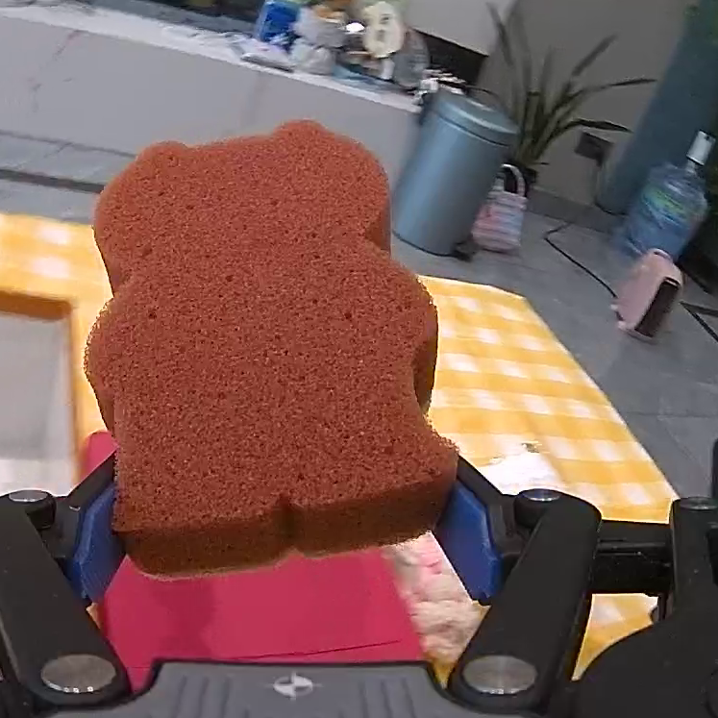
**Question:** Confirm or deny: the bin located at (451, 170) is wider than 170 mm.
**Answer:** Yes

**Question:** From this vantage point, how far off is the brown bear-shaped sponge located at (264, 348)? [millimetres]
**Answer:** 127

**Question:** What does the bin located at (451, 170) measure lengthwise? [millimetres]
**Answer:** 436

